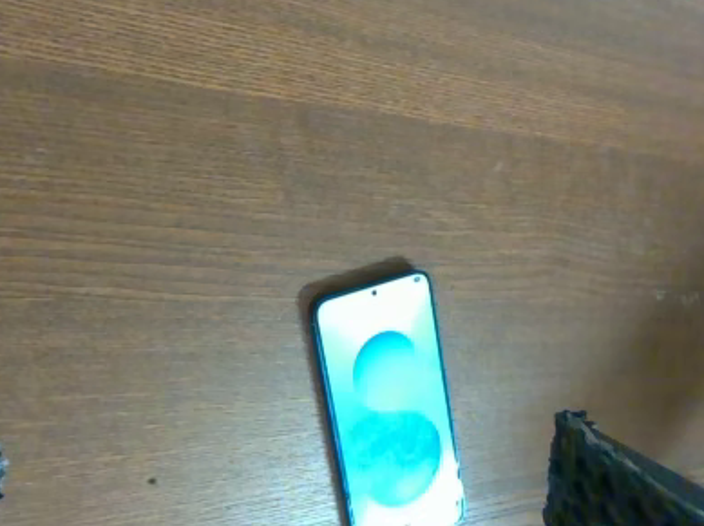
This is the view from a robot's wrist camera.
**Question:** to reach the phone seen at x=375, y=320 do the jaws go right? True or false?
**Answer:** true

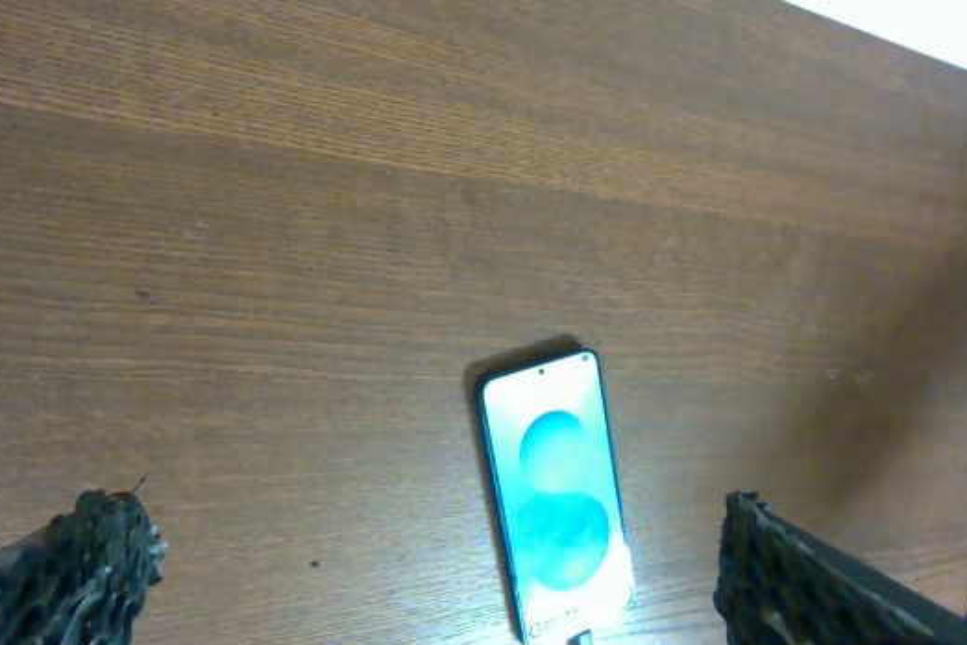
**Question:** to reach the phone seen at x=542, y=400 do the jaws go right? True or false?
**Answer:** true

